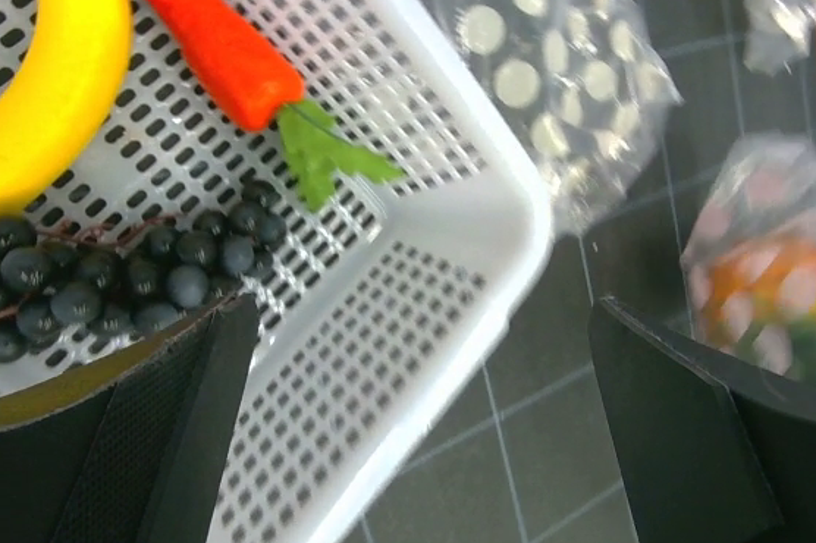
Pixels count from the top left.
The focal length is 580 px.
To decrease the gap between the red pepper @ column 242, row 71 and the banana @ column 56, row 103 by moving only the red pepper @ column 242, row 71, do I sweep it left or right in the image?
left
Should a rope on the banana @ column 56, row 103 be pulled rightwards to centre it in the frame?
yes
